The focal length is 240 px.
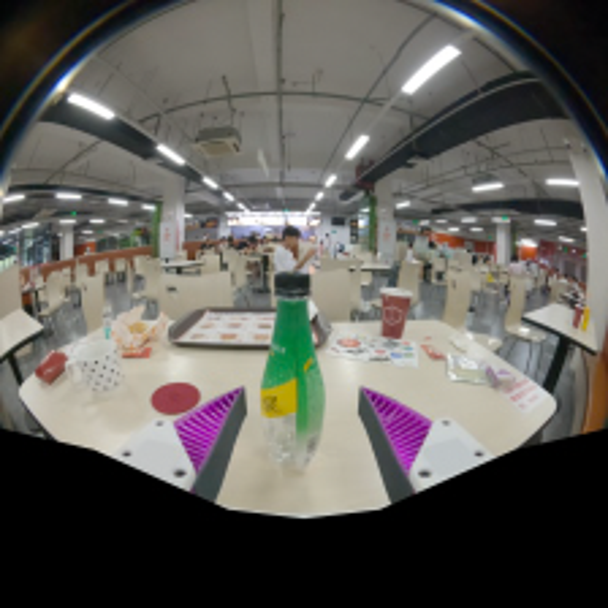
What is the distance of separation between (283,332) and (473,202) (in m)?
8.81

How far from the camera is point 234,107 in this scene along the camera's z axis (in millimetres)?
2827

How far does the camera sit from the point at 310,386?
181mm

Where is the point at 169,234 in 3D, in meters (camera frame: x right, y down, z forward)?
(-3.486, -1.742, 5.188)

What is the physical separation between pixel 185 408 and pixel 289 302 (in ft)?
0.85

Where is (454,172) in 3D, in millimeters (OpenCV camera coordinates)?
(3850, -3364, 4475)

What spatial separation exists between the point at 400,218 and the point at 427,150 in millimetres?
4200

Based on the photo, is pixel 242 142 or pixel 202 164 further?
pixel 202 164

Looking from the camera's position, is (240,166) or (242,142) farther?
(240,166)

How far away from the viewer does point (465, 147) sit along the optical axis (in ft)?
10.56

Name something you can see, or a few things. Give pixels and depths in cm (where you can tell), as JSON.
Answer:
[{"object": "red cup", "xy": [394, 313], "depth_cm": 58.1}, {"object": "green bottle", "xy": [291, 381], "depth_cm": 17.7}, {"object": "tray", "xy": [226, 329], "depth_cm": 62.7}, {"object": "white patterned cup", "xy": [99, 365]}, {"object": "table", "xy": [451, 403], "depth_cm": 31.7}, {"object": "red disc", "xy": [177, 397], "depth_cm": 32.1}]

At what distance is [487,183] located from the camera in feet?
11.43

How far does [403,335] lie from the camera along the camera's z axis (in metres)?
0.62

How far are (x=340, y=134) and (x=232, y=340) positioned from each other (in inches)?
194.57

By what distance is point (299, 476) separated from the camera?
20.7 cm

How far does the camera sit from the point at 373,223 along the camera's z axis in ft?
20.96

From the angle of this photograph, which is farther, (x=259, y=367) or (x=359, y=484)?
(x=259, y=367)

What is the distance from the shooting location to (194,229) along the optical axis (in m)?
6.68
